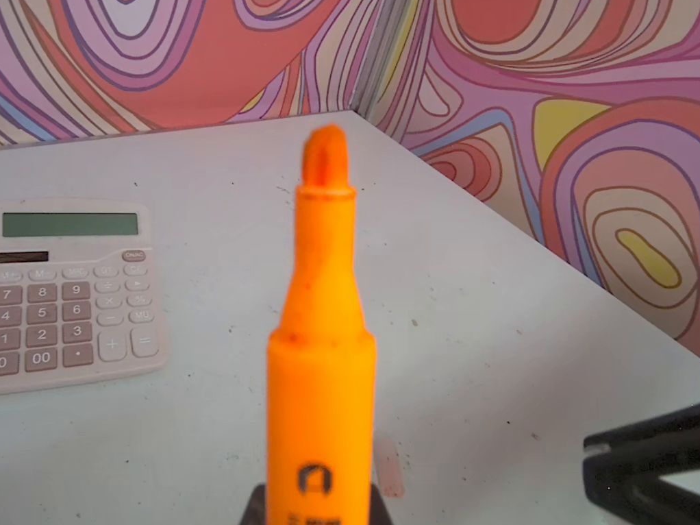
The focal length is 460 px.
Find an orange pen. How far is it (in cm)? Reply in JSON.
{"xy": [320, 344], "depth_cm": 6.2}
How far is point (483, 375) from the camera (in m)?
0.43
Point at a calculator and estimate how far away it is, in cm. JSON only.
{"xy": [69, 310], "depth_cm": 32.7}
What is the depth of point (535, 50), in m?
0.66
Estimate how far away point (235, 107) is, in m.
0.70
